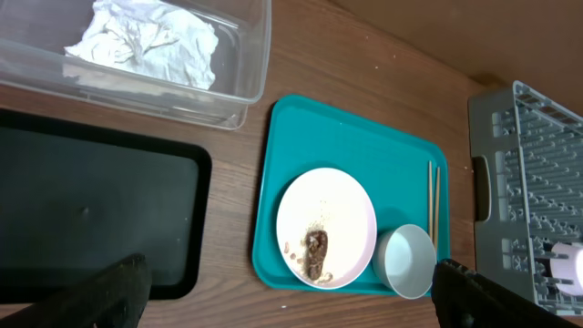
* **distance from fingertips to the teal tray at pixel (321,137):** 433 millimetres
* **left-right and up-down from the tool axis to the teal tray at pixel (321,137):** right by 49 millimetres; down by 112 millimetres
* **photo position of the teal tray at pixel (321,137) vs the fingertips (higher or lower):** higher
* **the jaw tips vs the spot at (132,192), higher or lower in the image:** lower
